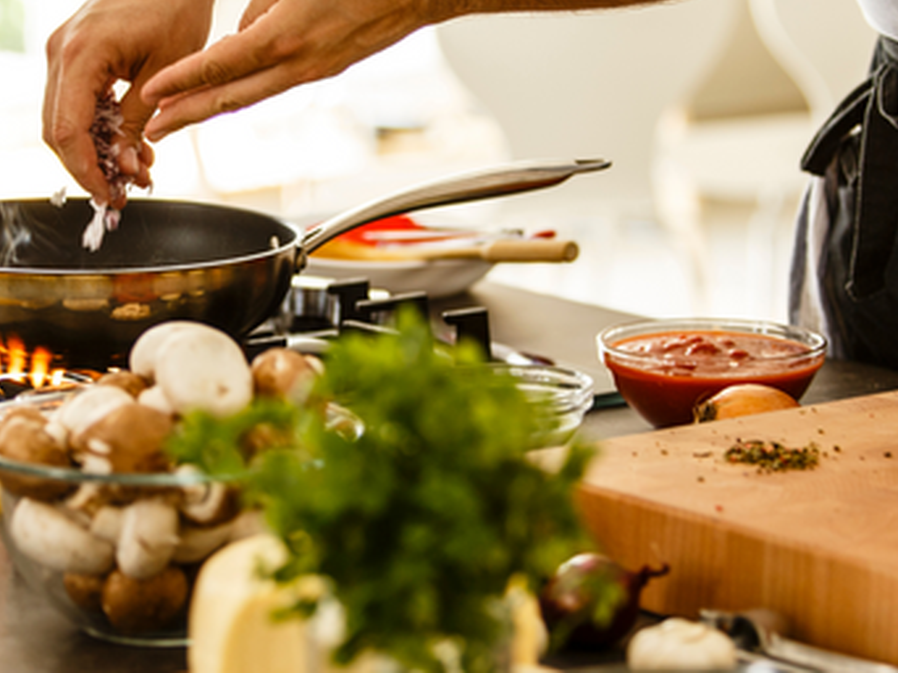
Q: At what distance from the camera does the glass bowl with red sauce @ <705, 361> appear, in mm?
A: 1511 mm.
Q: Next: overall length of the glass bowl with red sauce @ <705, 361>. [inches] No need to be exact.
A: 5 in.
